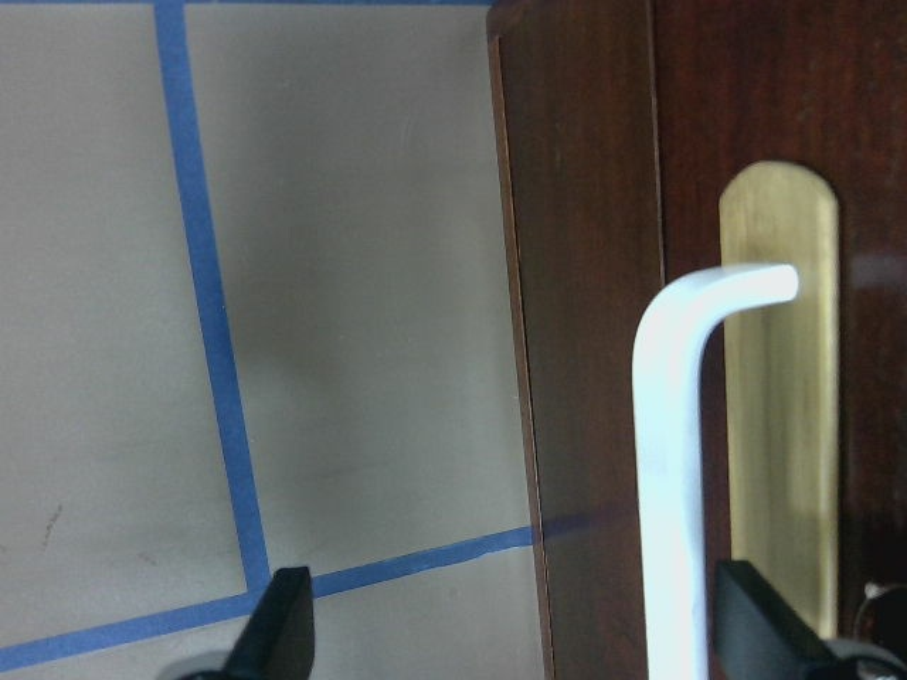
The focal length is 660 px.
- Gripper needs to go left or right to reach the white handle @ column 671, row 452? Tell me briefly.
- I'd say right.
